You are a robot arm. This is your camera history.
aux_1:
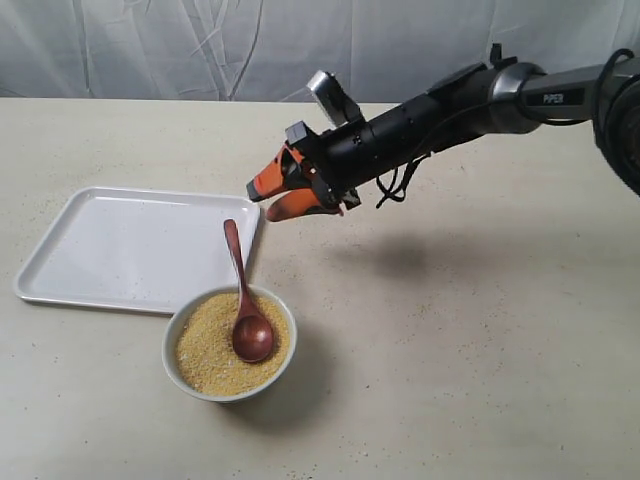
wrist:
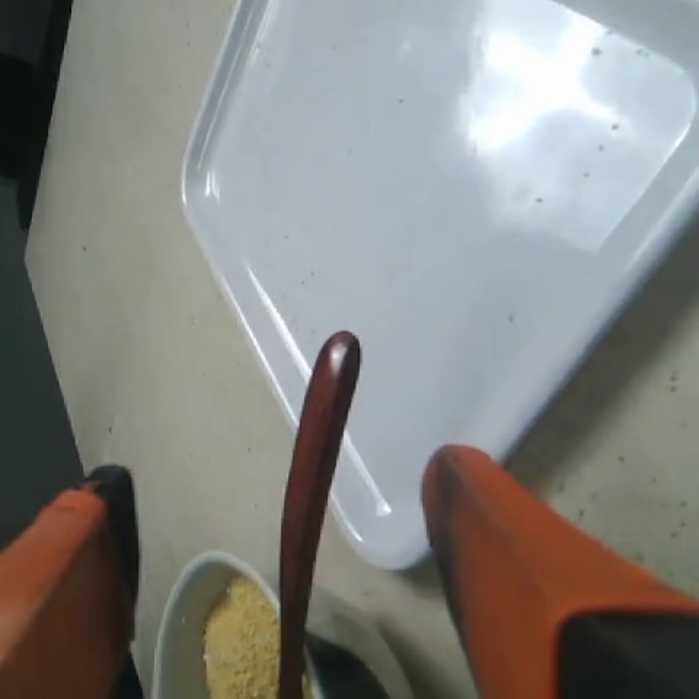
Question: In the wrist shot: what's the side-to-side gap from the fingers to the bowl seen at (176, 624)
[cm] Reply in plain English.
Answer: The lateral move that lines the hand up with the bowl seen at (176, 624) is 3.9 centimetres to the left.

